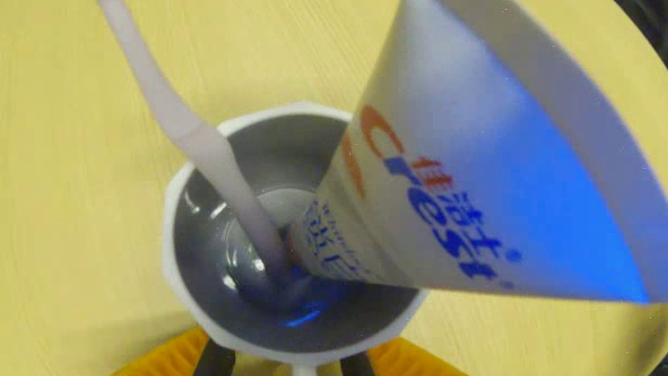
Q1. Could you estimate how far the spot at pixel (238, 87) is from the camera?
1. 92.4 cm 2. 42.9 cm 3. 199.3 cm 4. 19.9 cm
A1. 4

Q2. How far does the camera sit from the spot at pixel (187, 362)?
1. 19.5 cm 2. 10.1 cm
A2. 2

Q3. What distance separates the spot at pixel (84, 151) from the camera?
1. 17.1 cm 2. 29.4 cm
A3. 1

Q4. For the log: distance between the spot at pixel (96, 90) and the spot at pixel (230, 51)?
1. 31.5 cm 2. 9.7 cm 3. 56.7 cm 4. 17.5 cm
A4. 2

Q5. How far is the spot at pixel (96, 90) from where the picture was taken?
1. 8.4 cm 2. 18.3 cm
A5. 2

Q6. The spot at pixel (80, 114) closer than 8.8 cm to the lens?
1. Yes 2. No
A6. 2

